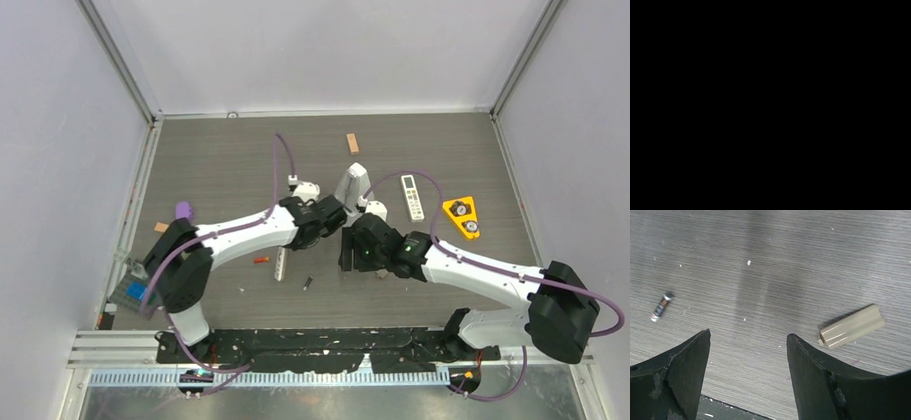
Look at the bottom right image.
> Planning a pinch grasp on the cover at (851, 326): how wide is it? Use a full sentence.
Side to side, the width of the cover at (851, 326) is about 2.4 centimetres.
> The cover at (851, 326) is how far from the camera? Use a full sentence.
The depth at the cover at (851, 326) is 18.3 centimetres.
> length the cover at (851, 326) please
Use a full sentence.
At its longest, the cover at (851, 326) measures roughly 6.2 centimetres.
